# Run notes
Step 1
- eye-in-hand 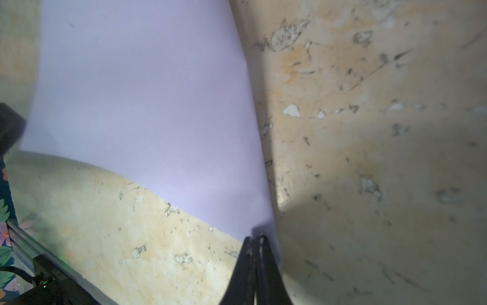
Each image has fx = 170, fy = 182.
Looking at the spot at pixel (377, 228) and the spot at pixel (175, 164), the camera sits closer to the spot at pixel (377, 228).
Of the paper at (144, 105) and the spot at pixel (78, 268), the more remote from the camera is the spot at pixel (78, 268).
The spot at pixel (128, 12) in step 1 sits 92 mm from the camera.
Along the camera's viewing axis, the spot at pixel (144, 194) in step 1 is 130 mm out.
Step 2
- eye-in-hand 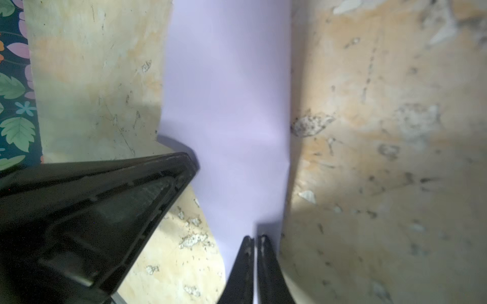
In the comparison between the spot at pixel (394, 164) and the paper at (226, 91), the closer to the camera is the spot at pixel (394, 164).
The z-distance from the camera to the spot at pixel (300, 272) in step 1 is 83 mm.
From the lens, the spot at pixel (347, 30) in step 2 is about 65 mm away.
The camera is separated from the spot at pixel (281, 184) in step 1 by 82 mm.
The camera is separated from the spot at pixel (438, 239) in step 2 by 58 mm.
